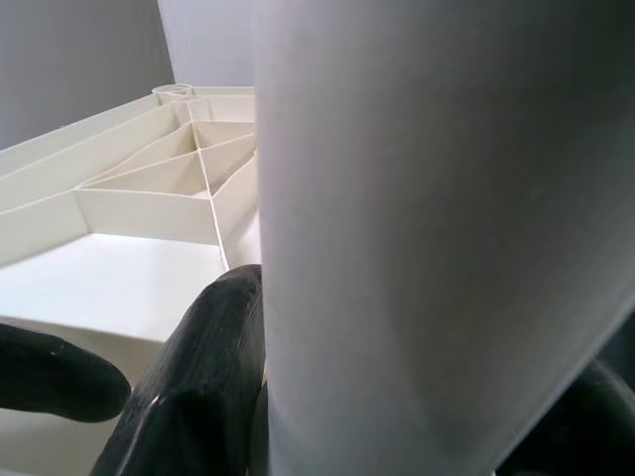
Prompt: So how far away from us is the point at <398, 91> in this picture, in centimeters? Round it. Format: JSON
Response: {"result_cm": 5}

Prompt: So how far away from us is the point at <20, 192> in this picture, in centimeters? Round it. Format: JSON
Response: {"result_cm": 26}

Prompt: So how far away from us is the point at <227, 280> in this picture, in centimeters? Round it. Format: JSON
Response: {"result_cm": 7}

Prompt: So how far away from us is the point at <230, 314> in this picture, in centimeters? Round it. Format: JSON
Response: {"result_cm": 7}

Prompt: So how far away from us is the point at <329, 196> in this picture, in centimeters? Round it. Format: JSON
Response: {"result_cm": 5}

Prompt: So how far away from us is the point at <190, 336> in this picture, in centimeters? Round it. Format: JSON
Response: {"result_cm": 6}

